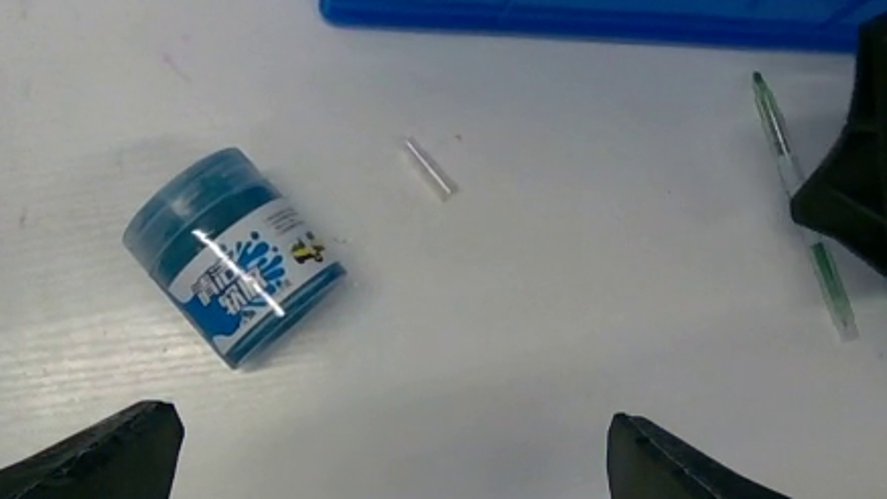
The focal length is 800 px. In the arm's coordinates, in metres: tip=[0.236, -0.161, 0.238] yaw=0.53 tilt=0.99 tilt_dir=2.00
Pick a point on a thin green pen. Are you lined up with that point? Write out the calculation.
Thin green pen: pixel (774, 124)
Spot straight below the gripper: (332, 417)
Error right in the image: about 0.221 m
Error up in the image: about 0.150 m
Image right, in the arm's axes = (cos(yaw), sin(yaw)) = (cos(0.53), sin(0.53)) = (0.863, 0.506)
Image up, in the arm's axes = (-sin(yaw), cos(yaw)) = (-0.506, 0.863)
Move = error right * image right + error up * image up = 0.221 * (0.863, 0.506) + 0.150 * (-0.506, 0.863) = (0.115, 0.241) m
New position = tip + move = (0.236, -0.161) + (0.115, 0.241) = (0.351, 0.080) m
Distance to move = sqrt(0.115^2 + 0.241^2) = 0.267 m
Lined up (within 0.02 m)? 0.267 >= 0.02, so no
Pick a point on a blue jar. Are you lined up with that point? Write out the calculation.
Blue jar: pixel (220, 238)
Spot straight below the gripper: (332, 417)
Error right in the image: about -0.047 m
Error up in the image: about 0.068 m
Image right, in the arm's axes = (cos(yaw), sin(yaw)) = (cos(0.53), sin(0.53)) = (0.863, 0.506)
Image up, in the arm's axes = (-sin(yaw), cos(yaw)) = (-0.506, 0.863)
Move = error right * image right + error up * image up = -0.047 * (0.863, 0.506) + 0.068 * (-0.506, 0.863) = (-0.075, 0.035) m
New position = tip + move = (0.236, -0.161) + (-0.075, 0.035) = (0.161, -0.126) m
Distance to move = sqrt((-0.075)^2 + 0.035^2) = 0.083 m
Lined up (within 0.02 m)? 0.083 >= 0.02, so no
